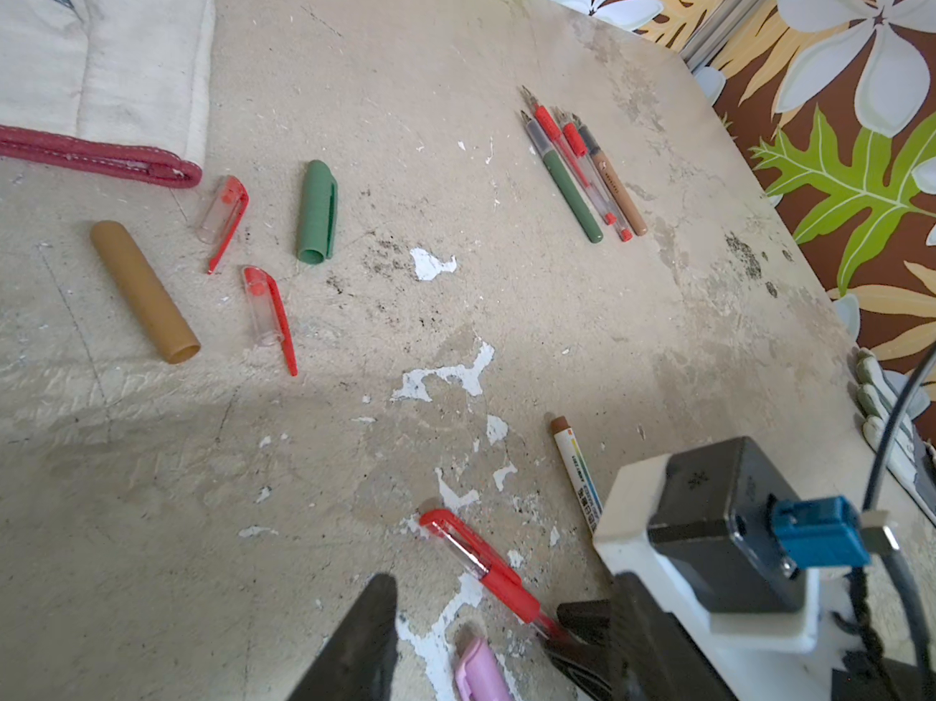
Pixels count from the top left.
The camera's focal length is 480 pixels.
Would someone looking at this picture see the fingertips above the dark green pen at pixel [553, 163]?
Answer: No.
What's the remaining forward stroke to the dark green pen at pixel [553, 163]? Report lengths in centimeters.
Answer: Looks like 34.1 cm.
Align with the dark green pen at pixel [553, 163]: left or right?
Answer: right
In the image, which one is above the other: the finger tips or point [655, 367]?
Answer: In the image, point [655, 367] is above the finger tips.
